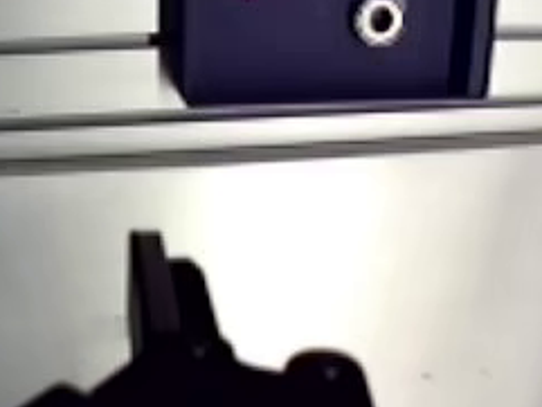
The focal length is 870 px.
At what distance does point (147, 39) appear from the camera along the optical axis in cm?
52.9

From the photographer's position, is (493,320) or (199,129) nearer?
(199,129)

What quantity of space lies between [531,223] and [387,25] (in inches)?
8.13

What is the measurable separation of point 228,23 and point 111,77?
0.080 metres

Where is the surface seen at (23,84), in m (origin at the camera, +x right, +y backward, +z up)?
(-0.151, -0.512, 0.073)

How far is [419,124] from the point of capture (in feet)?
1.970

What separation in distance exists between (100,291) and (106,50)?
0.163 metres

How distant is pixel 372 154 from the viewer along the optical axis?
0.590 meters

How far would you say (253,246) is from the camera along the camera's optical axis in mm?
590

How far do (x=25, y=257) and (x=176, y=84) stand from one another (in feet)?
0.499

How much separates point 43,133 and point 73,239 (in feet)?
0.238

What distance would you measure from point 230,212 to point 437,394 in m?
0.255

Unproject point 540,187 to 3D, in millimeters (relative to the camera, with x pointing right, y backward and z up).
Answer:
(208, -637, 10)

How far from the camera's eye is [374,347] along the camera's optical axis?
2.148ft

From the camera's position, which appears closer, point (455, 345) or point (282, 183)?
point (282, 183)

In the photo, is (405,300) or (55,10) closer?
(55,10)

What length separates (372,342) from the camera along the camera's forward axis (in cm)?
65.3

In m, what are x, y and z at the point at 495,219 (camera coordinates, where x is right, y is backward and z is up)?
(0.171, -0.639, -0.013)

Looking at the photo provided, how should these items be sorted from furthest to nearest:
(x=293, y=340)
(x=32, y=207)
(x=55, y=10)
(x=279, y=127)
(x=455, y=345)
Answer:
(x=455, y=345)
(x=293, y=340)
(x=279, y=127)
(x=32, y=207)
(x=55, y=10)

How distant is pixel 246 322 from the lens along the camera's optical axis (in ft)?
2.013

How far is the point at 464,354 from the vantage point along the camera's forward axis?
683 millimetres

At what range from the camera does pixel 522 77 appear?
60.9cm

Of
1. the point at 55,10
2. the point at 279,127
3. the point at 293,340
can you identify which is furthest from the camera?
the point at 293,340
